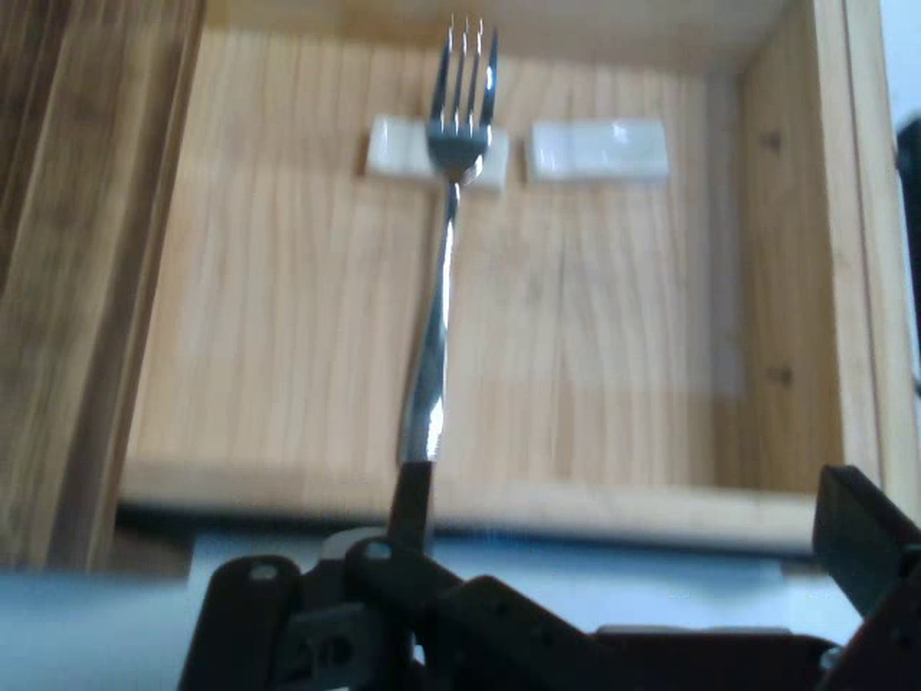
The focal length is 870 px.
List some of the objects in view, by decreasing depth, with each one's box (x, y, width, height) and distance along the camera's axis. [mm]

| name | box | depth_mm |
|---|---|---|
| white rectangular block | [527, 119, 142, 64] | 467 |
| white rectangular block | [366, 115, 143, 75] | 457 |
| silver metal fork | [399, 19, 99, 443] | 455 |
| wooden drawer | [0, 0, 921, 563] | 443 |

